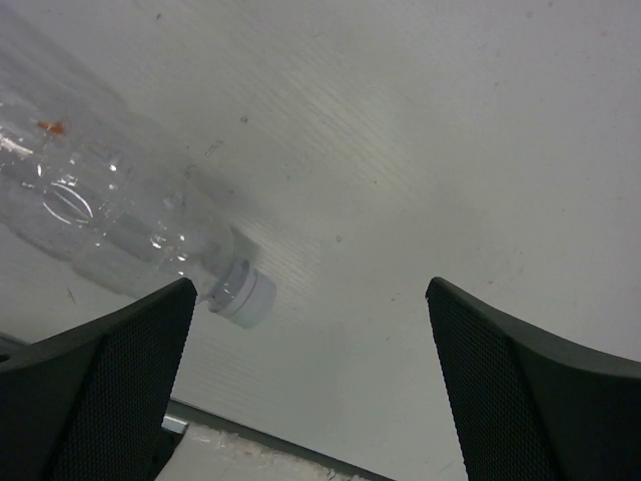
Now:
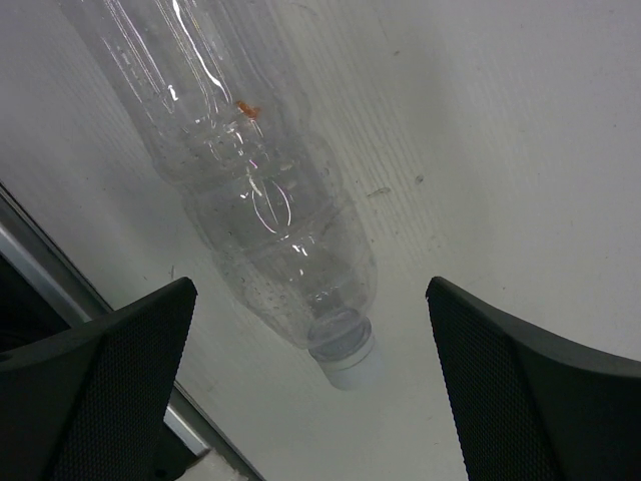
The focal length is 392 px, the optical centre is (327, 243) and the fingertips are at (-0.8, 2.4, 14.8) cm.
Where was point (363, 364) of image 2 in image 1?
[253, 296]
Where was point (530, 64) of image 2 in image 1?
out of view
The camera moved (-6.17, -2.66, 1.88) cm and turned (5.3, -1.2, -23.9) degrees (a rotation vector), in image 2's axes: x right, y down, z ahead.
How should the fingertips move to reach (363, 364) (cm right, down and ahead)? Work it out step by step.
In image 1: (253, 296)
Lens distortion: small
Corrected for the turn = (253, 296) rotated by (-5.3, 1.2, 23.9) degrees = (238, 299)
Shift in x = 238 - 363 = -125 px
Pixels from centre = 238 - 327 = -89 px
Depth = (focal length * move right - pixels from centre * move ahead) / shift = (392 * (-6.17) - (-89) * 1.88) / (-125) = (-2418.64 - (-167.32)) / (-125) = -2251.32 / (-125) = 18.0 cm
Right of the camera = (x - centre x) * depth / focal length = (363 - 327) * 18.0 / 392 = 1.7 cm
Down from the camera = (y - centre y) * depth / focal length = (364 - 243) * 18.0 / 392 = 5.6 cm
Offset = (right, down, depth) - fingertips = (1.7, 5.6, 18.0) - (-0.8, 2.4, 14.8) = (2.5, 3.2, 3.2) cm
Would closing now pinch that exact spot? no
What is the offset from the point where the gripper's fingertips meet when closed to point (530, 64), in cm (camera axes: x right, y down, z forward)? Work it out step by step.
In image 1: out of view, so can't triangulate
Depth by eye ≈ 19.2 cm
Right of the camera ≈ 10.1 cm
Down from the camera ≈ -8.9 cm
Offset = (right, down, depth) - fingertips = (10.1, -8.9, 19.2) - (-0.8, 2.4, 14.8) = (10.9, -11.3, 4.4) cm
Would closing now pinch that exact spot? no
